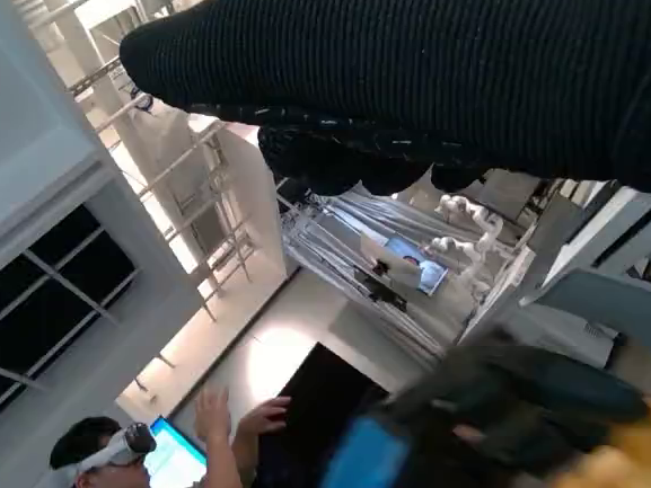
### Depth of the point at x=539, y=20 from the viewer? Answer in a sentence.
The z-distance from the camera to the point at x=539, y=20 is 6.5 cm.

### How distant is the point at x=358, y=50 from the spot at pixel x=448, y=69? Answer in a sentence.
As the crow flies, the spot at pixel x=448, y=69 to the point at x=358, y=50 is 1.6 cm.

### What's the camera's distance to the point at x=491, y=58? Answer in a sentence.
Relative to the camera, the point at x=491, y=58 sits at a depth of 6.9 cm.

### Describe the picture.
A tilted view of an indoor workspace shows a person in a white headset raising their hands, with a black ribbed gripper across the top and white robot arms in the background.

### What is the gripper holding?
Nothing that can be clearly seen.

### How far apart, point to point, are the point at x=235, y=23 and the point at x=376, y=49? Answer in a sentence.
The vector from the point at x=235, y=23 to the point at x=376, y=49 has a length of 2.9 cm.

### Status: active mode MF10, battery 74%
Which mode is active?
MF10

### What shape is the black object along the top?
It is long and rounded at the end, like a thick finger.

